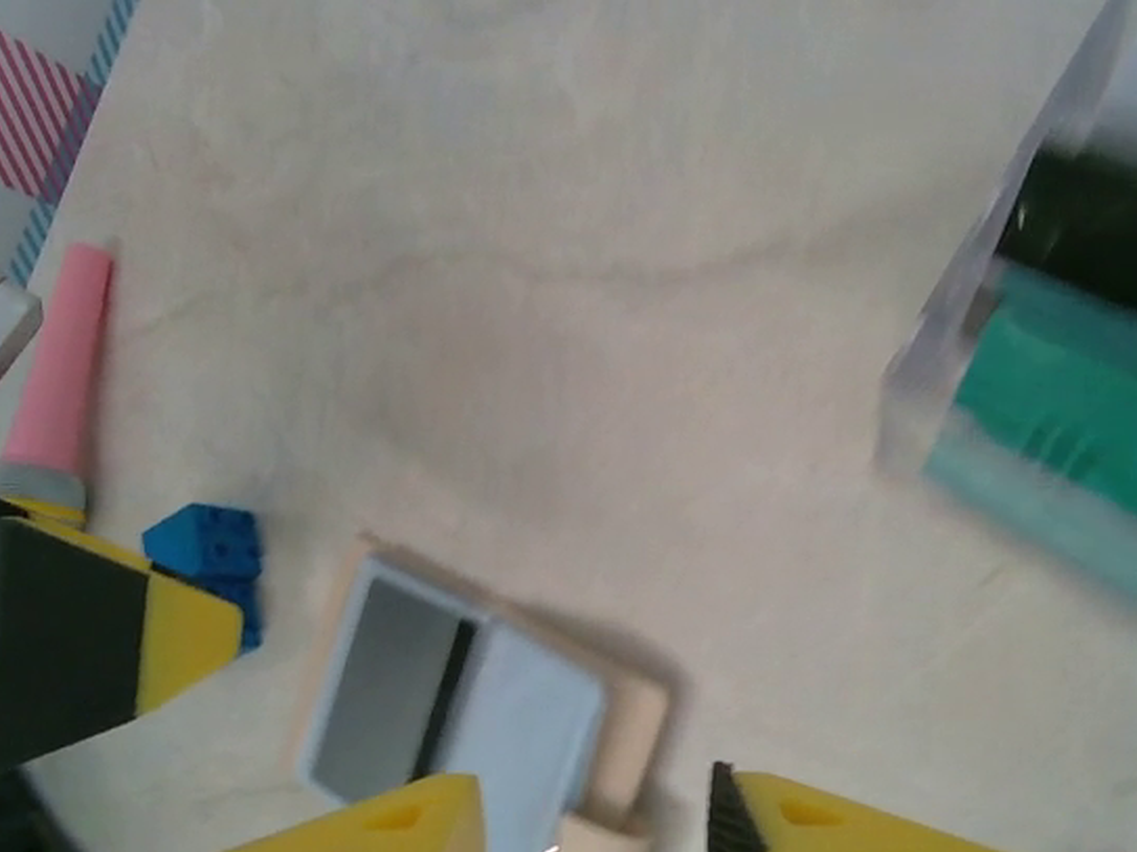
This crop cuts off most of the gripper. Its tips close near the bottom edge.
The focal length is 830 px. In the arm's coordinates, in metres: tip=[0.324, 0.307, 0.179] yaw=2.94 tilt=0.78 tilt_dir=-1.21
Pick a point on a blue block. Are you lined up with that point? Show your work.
Blue block: at (212, 543)
Spot straight below the gripper: (871, 715)
Error right in the image ≈ -0.265 m
Error up in the image ≈ 0.068 m
Image right, in the arm's axes = (cos(yaw), sin(yaw)) = (cos(2.94), sin(2.94)) = (-0.980, 0.200)
Image up, in the arm's axes = (-sin(yaw), cos(yaw)) = (-0.200, -0.980)
Move = error right × image right + error up × image up = -0.265 × (-0.980, 0.200) + 0.068 × (-0.200, -0.980) = (0.246, -0.120) m
Target = tip + move = (0.324, 0.307) + (0.246, -0.120) = (0.570, 0.187) m
Distance to move = √(0.246² + (-0.120)²) = 0.274 m
Lined up (within 0.02 m)? 0.274 ≥ 0.02, so no
